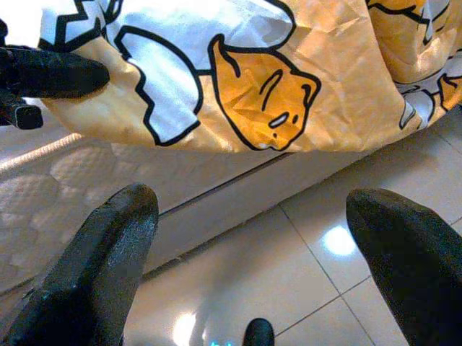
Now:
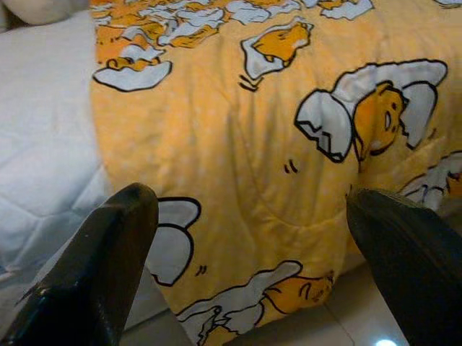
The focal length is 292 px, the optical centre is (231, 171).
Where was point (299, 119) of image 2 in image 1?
out of view
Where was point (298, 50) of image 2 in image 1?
out of view
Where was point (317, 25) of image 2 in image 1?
out of view
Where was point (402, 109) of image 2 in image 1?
out of view
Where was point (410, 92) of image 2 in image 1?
out of view
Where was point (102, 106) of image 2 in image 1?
out of view
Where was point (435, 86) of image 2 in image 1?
out of view
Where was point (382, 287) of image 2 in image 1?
on the gripper
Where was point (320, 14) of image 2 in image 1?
out of view
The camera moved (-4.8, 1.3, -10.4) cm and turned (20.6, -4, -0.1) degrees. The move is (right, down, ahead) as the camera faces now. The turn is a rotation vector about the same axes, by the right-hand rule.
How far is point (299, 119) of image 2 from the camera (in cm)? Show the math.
Match in image 1: out of view, so can't triangulate
Estimated depth ≈ 41.4 cm
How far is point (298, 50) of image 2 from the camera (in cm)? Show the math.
Match in image 1: out of view, so can't triangulate
Estimated depth ≈ 46.1 cm
